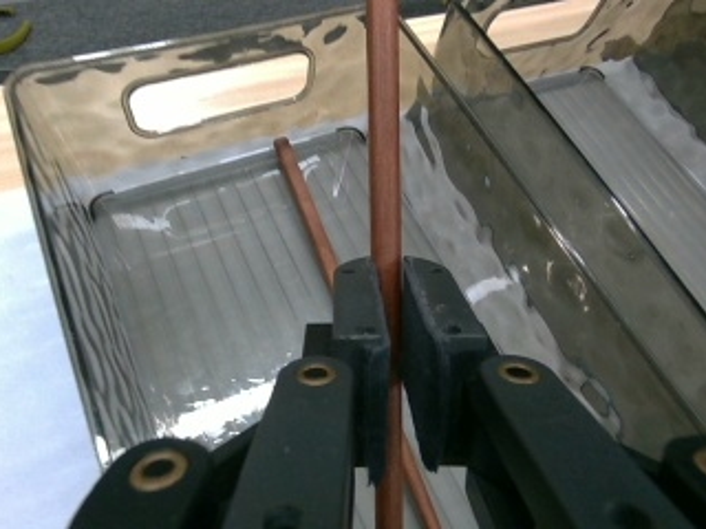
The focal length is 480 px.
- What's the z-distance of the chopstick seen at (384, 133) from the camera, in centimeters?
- 9.2 cm.
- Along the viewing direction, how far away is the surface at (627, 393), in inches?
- 6.3 in.
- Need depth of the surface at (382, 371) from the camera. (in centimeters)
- 7.6 cm.
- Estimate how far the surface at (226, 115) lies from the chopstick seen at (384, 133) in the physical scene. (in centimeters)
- 15.7 cm.
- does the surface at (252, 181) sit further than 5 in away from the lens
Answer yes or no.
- Yes.
